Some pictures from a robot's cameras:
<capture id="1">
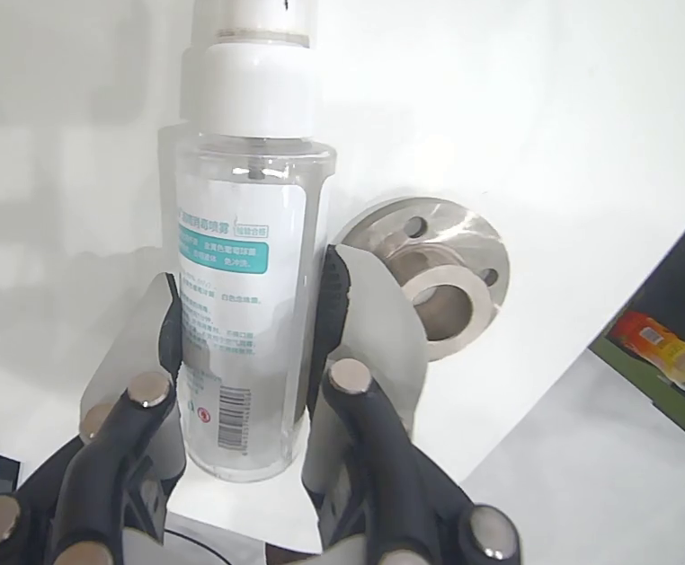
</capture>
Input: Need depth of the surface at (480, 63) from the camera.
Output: 12.4 cm
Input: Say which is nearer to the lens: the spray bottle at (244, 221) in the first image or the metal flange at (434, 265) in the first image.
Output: The spray bottle
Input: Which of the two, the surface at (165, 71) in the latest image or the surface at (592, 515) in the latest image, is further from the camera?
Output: The surface at (592, 515) in the latest image
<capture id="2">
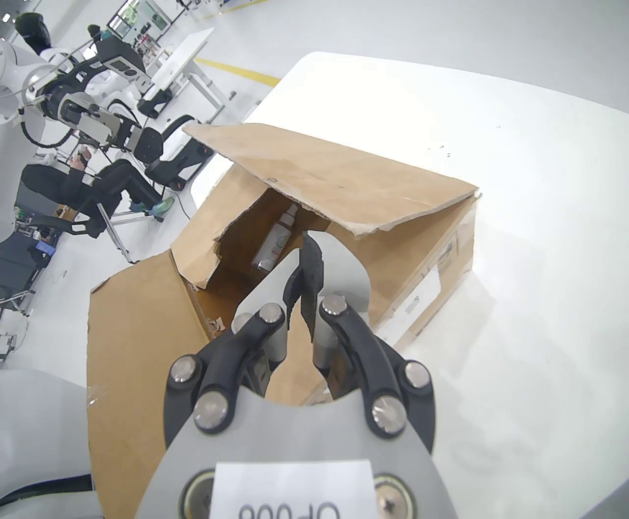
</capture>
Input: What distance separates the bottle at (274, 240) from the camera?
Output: 41.4 cm
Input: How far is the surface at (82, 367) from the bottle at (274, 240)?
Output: 267.1 cm
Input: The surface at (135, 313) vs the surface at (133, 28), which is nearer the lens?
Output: The surface at (135, 313)
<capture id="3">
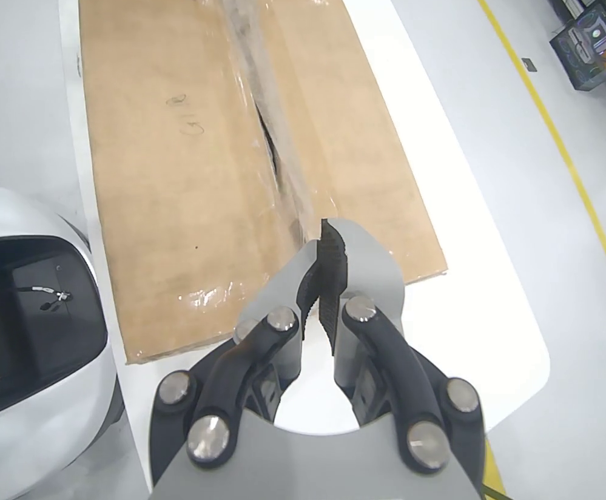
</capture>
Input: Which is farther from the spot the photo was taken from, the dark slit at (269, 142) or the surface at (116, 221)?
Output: The dark slit at (269, 142)
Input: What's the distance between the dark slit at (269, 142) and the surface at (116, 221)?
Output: 11.8 cm
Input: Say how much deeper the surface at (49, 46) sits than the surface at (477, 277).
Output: 51.7 cm
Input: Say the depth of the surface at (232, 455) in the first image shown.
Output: 11.4 cm
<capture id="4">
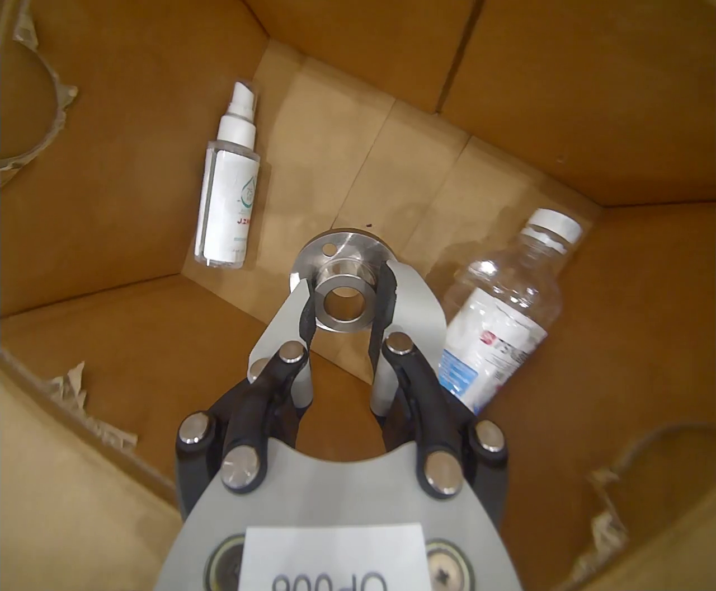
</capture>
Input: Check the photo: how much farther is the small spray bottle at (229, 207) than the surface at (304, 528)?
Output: 15.3 cm
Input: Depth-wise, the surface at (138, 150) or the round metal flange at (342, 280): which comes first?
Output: The round metal flange at (342, 280)
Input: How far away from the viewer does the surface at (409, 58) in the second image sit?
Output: 134.1 cm
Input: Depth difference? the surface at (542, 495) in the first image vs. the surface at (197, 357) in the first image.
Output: 105.4 cm
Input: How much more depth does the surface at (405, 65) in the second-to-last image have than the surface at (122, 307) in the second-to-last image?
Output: 35.2 cm
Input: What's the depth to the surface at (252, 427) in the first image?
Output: 11.1 cm
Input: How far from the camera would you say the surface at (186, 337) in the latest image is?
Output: 19.3 cm
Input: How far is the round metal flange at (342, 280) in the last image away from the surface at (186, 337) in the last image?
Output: 13.6 cm
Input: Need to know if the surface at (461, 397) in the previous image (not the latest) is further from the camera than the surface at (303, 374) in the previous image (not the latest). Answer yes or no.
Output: No
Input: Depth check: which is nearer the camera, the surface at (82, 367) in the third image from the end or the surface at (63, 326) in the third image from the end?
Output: The surface at (82, 367) in the third image from the end
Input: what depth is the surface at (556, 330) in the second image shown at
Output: 20.9 cm
